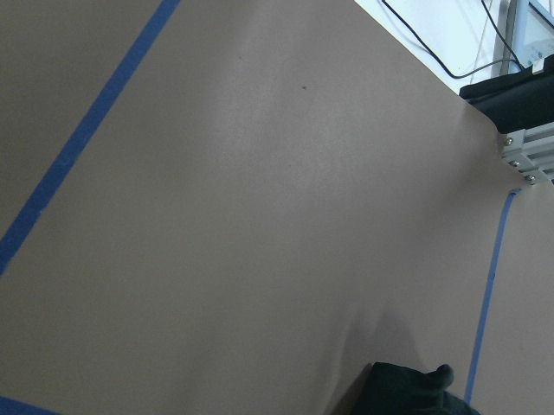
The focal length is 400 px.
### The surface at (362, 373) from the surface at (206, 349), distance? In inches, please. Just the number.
5.3

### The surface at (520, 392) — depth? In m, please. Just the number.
0.418

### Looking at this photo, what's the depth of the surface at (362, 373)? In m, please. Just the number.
0.325

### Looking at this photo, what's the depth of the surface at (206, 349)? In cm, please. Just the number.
26.9

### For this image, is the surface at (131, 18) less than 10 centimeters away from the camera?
no

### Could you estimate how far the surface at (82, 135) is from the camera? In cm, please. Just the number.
25.0

